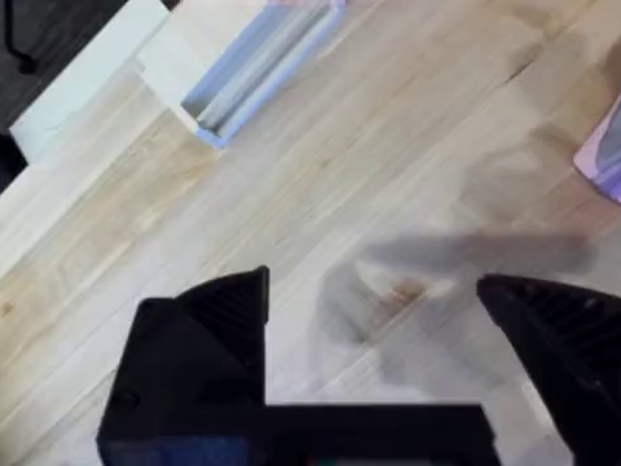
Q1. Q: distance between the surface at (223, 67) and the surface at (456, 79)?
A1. Estimated: 21.0 centimetres.

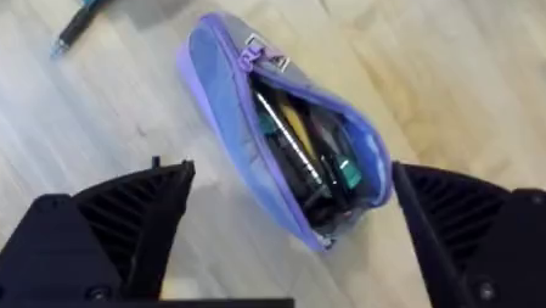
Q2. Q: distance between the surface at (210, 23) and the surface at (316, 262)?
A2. Estimated: 23.8 centimetres.

